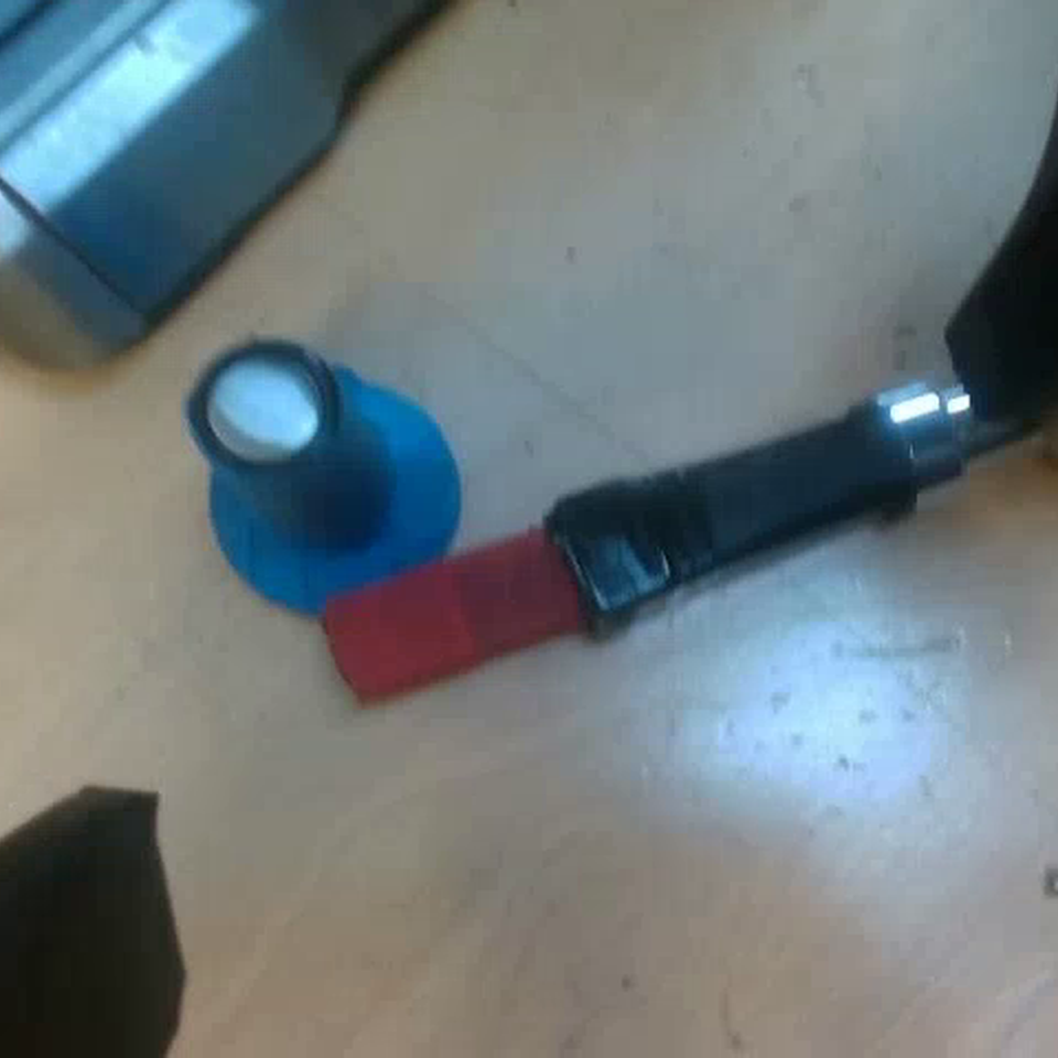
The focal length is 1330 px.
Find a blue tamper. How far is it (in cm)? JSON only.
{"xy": [336, 479], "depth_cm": 23.0}
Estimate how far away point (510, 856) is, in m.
0.27
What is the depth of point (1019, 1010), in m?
0.27
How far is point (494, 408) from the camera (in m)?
0.29
